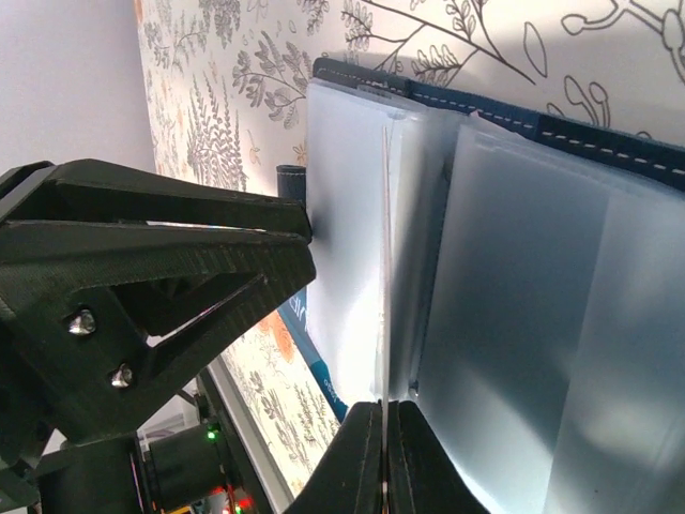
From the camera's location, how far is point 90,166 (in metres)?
0.159

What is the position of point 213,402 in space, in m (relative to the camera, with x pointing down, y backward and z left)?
(0.138, -0.445, 0.121)

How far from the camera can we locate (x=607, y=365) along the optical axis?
6.7 cm

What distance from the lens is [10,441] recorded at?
122mm

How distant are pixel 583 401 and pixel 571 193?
0.034m

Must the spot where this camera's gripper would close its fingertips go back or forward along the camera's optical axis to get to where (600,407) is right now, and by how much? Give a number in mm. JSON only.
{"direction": "back", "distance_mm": 26}

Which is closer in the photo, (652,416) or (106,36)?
(652,416)

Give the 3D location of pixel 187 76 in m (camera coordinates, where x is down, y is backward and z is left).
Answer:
(-0.131, -0.343, 0.111)

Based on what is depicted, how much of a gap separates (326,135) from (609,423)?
10.5cm

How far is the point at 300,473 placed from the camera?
0.919 feet

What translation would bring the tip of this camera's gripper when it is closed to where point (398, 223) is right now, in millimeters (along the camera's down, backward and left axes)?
(-43, -16, -4)

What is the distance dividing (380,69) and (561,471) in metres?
0.111

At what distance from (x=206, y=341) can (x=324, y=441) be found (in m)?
0.115

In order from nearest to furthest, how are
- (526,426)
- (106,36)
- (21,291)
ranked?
(526,426) < (21,291) < (106,36)

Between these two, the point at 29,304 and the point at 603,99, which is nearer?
the point at 603,99

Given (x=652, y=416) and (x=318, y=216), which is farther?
(x=318, y=216)

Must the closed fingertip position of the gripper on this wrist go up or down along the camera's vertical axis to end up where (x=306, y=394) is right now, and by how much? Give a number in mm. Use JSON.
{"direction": "down", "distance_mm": 37}

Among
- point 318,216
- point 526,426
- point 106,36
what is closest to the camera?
point 526,426

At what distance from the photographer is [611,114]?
75mm

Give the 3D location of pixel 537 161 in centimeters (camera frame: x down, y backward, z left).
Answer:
(-1.6, -7.6, -3.3)

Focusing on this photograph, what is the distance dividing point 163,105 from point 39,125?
0.179 metres

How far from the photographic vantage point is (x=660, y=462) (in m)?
0.062

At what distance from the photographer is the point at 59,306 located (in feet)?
0.398

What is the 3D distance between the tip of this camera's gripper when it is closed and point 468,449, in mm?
26

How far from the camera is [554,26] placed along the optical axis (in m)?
0.082

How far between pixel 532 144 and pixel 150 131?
0.578 m

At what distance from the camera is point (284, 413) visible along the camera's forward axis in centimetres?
28.4
